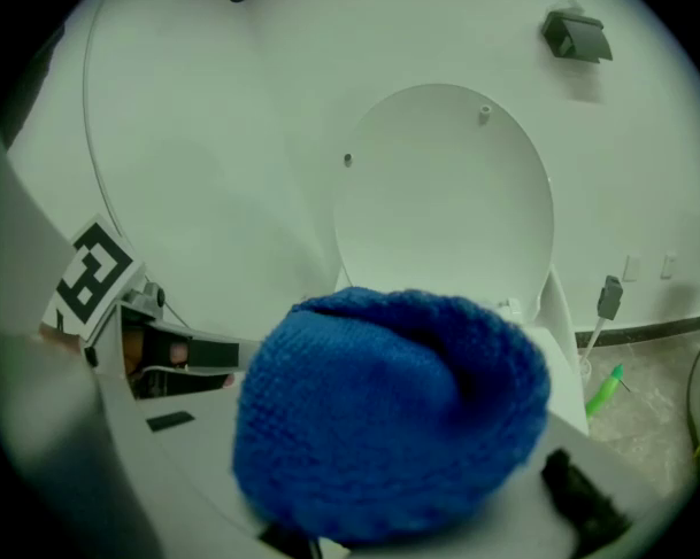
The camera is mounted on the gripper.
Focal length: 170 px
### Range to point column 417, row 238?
282 mm

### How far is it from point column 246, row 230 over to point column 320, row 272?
389 mm

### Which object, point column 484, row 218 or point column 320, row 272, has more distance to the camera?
point column 320, row 272

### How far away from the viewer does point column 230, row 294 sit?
544 mm

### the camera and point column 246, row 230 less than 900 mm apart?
yes

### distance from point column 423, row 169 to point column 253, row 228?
604 mm

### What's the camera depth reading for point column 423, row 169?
244 mm

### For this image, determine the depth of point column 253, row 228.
602 mm

